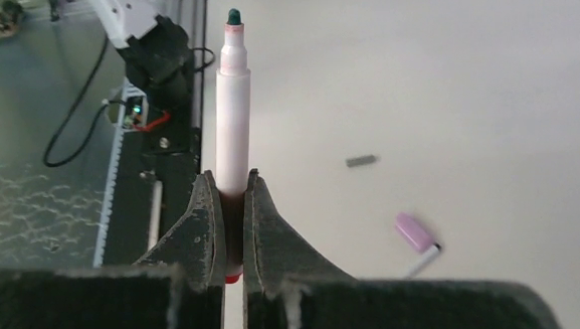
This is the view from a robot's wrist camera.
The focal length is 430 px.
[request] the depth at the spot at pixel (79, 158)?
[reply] around 23.9 inches
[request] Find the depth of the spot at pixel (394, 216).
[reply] around 21.3 inches
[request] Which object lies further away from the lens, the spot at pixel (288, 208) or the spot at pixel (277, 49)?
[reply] the spot at pixel (277, 49)
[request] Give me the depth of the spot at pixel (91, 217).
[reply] around 22.0 inches
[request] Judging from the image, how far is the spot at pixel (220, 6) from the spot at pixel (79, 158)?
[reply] around 14.5 inches
